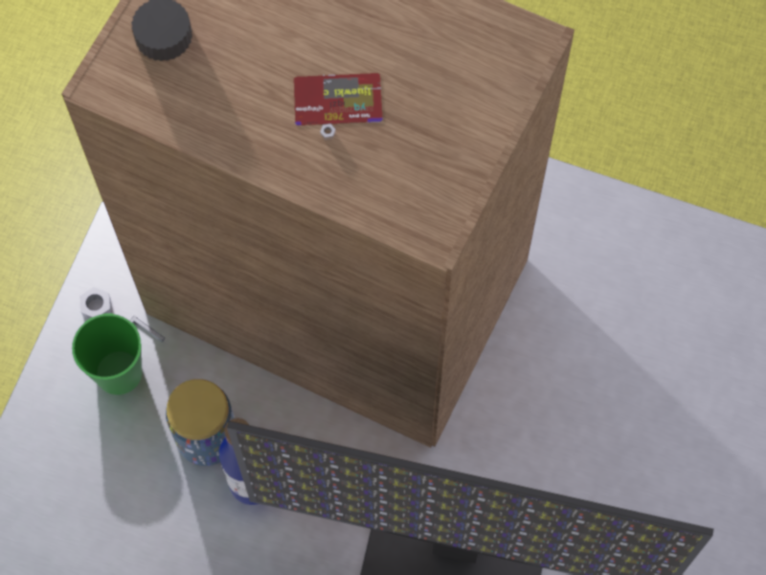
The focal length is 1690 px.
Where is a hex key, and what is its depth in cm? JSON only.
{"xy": [146, 328], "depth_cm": 222.2}
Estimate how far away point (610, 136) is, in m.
3.025
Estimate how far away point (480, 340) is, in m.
2.128
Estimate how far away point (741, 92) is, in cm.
305.6
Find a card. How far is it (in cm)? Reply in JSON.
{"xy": [337, 99], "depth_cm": 166.6}
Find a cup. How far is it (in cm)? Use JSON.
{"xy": [109, 353], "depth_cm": 221.0}
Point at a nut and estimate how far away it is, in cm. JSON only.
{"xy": [92, 296], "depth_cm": 223.3}
